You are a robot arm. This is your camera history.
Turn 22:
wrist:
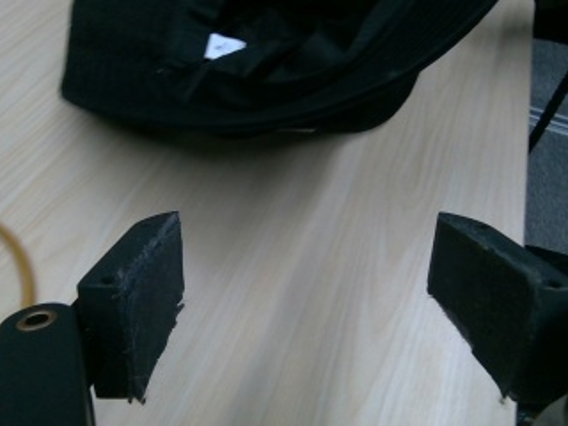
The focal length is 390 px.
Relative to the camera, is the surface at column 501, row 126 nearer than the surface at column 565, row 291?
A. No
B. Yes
A
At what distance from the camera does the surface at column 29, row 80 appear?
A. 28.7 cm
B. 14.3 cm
A
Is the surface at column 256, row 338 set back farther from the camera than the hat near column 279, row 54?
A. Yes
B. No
B
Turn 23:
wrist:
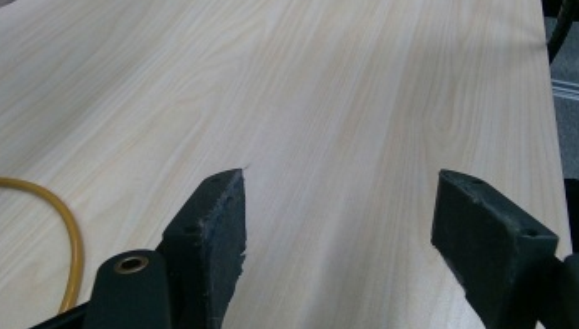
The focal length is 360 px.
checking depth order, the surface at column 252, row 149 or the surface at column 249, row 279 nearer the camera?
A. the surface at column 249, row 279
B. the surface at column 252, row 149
A
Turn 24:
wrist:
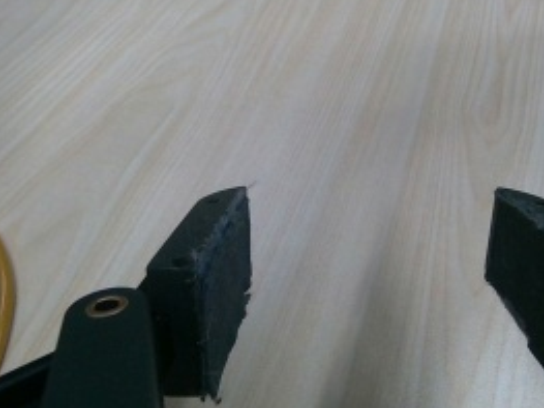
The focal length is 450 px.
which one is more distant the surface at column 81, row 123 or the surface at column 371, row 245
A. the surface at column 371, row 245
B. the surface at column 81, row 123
B
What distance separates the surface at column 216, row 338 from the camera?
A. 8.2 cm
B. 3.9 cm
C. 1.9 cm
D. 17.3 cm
A
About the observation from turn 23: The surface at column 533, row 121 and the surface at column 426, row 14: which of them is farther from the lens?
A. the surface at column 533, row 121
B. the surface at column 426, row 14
B
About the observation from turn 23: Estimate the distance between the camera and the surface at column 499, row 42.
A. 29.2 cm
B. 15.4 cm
A
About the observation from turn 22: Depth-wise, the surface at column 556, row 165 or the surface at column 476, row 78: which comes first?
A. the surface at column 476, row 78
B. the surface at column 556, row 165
A
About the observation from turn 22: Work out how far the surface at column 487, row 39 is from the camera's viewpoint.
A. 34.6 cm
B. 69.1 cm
A
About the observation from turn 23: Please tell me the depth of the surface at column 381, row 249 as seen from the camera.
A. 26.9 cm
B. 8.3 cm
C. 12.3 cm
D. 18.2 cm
D
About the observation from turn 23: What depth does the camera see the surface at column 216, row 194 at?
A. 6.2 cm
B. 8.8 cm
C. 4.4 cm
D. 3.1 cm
B
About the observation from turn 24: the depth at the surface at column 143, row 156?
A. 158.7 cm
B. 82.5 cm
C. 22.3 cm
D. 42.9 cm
C
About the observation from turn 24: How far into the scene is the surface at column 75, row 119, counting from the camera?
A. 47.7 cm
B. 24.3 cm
B
